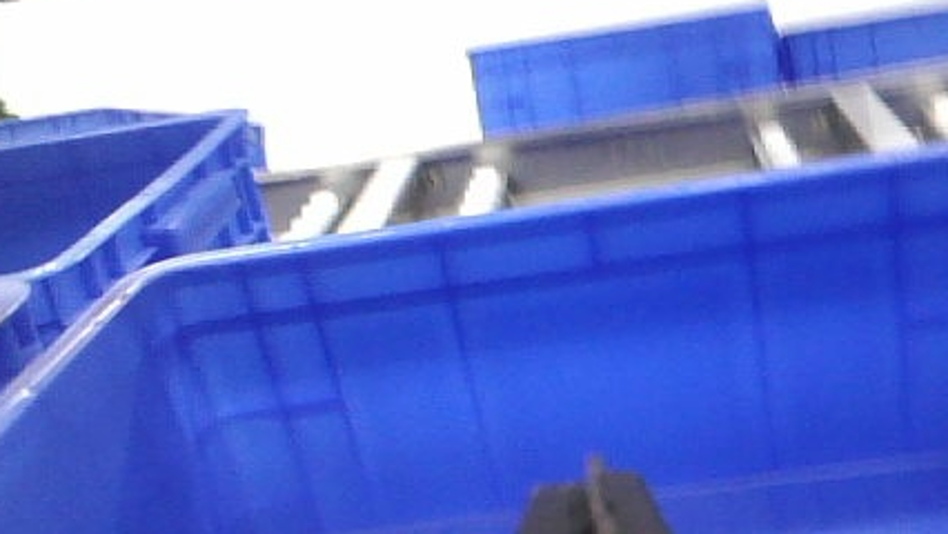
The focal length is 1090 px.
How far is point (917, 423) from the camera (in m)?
0.528
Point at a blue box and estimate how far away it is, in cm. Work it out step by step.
Location: (606, 74)
Edges: (477, 94), (777, 49)
Apparent size = √((777 - 477)² + (94 - 49)²) = 303 px
True size ≈ 42.5 cm
Distance = focal length × true size / apparent size = 1090 × 42.5 / 303 = 152.9 cm
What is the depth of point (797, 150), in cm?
116.4
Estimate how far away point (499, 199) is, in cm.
111.0
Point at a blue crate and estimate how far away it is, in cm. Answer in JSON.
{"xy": [942, 403], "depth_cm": 52.4}
